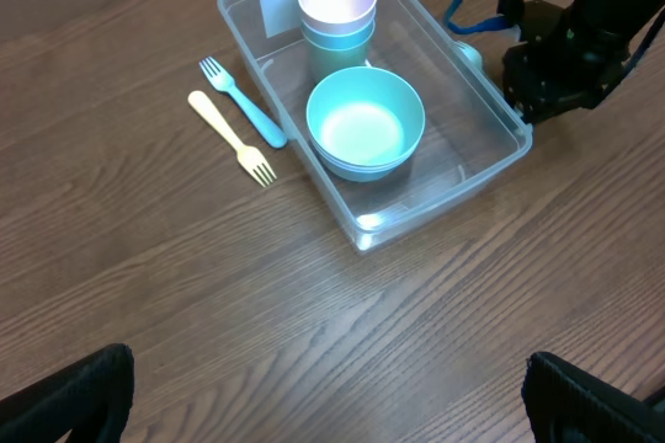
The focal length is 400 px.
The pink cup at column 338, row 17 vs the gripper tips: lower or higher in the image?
higher
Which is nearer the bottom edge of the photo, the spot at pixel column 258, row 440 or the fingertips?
the spot at pixel column 258, row 440
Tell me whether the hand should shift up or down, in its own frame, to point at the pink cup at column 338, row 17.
up
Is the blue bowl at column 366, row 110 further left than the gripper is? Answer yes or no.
no
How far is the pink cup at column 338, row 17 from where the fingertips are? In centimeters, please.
36.3
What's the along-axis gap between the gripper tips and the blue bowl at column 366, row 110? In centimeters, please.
39.5
